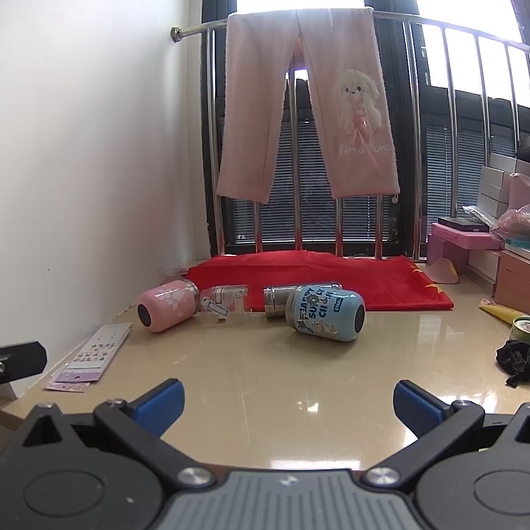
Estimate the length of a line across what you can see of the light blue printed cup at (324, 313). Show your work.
Actual span: about 8.9 cm
Edges: (319, 336), (331, 284)
Span in pixels = sqrt((331 - 319)^2 + (336 - 284)^2) = 53 px
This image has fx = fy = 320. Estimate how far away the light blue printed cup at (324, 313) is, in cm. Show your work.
Depth = focal length * actual span / span in pixels = 320 * 8.9 / 53 = 53.7 cm
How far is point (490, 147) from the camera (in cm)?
86.1
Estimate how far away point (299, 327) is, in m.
0.545
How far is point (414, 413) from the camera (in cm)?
11.0
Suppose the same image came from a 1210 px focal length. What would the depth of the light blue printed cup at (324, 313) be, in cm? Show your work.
Depth = focal length * actual span / span in pixels = 1210 * 8.9 / 53 = 203.2 cm
